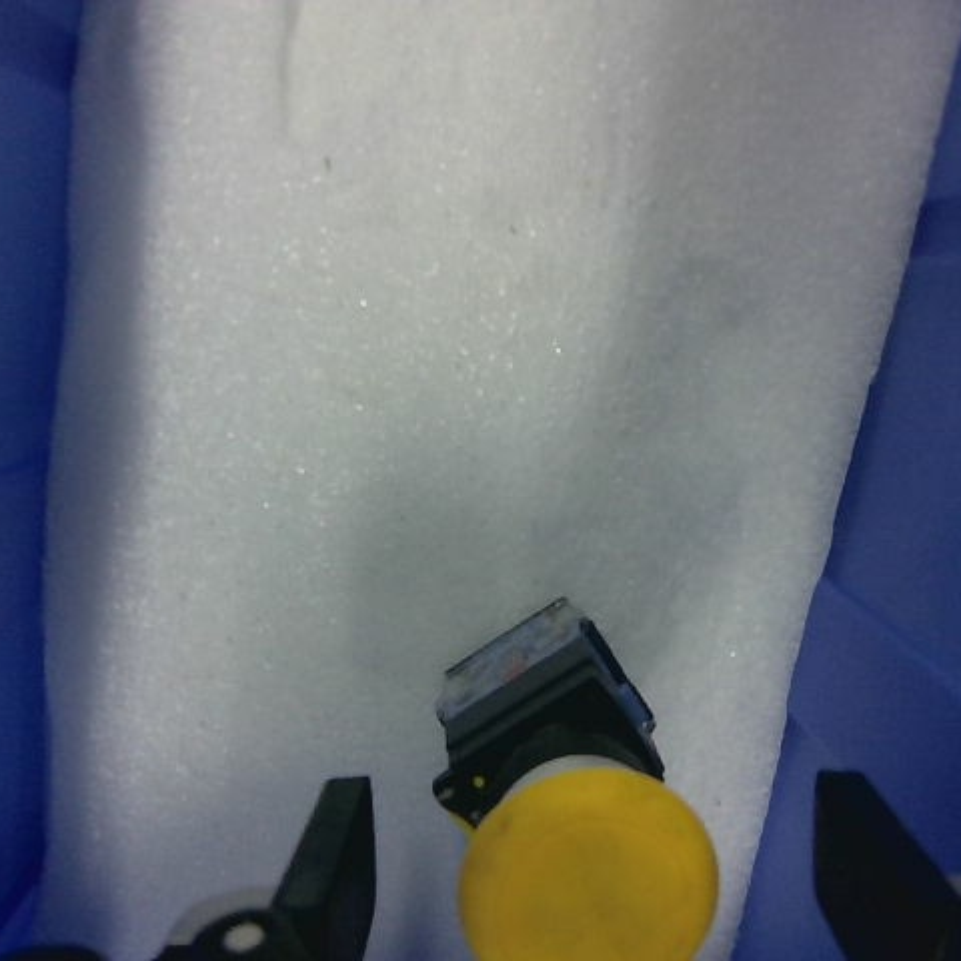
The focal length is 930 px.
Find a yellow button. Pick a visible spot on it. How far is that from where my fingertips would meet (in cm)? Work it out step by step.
Where the fingertips would meet: pixel (589, 816), depth ~ 16.0 cm
Yellow button: pixel (589, 865), depth ~ 13.5 cm
Ahead = object depth - fingertip depth = 13.5 - 16.0 = -2.5 cm
Right of the fingertips ~ -0.2 cm
Down from the fingertips ~ -0.2 cm
Distance = sqrt(ahead**2 + right**2 + down**2) = sqrt((-2.5)**2 + (-0.2)**2 + (-0.2)**2) = 2.5 cm
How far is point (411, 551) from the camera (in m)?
0.197
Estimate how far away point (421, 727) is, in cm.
20.4
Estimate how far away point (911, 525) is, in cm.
18.4
